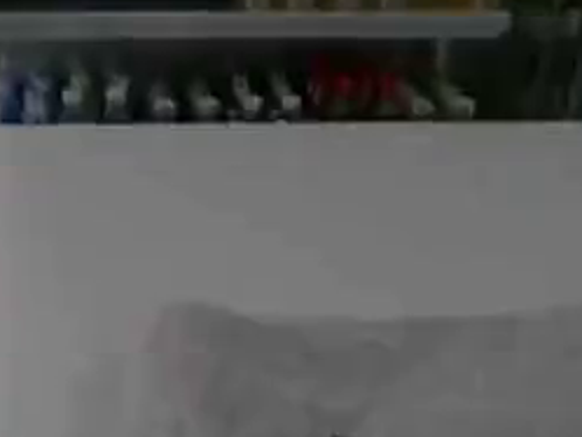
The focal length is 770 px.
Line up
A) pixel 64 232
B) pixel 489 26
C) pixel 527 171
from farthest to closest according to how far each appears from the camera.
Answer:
1. pixel 489 26
2. pixel 527 171
3. pixel 64 232

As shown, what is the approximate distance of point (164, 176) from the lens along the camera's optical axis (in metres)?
0.451

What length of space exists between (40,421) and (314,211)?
212mm

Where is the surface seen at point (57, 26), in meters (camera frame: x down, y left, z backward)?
(-0.300, 0.365, -1.181)

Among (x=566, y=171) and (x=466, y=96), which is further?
(x=466, y=96)

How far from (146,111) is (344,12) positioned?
1.161 ft

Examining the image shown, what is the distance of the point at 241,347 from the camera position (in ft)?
0.978

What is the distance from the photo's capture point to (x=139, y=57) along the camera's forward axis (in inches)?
57.39

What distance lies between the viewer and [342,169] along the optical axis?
478mm

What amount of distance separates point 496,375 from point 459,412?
3.0cm

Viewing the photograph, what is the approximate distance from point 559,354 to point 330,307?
0.088 metres

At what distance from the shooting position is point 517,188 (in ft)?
1.560

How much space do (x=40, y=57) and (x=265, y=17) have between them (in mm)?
457

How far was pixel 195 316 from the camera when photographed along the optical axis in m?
0.317

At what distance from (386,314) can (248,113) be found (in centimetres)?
100.4

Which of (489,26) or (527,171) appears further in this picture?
(489,26)

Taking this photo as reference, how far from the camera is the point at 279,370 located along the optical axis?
28.8 cm

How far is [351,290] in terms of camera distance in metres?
0.349

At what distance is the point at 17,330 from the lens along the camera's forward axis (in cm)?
29.3

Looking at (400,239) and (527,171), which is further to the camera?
(527,171)

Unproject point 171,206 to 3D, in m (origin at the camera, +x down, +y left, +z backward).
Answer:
(-0.006, 0.065, -0.412)

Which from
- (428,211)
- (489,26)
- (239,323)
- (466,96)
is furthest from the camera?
(466,96)

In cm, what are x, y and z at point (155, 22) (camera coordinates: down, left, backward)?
(-30.4, 21.3, -120.2)
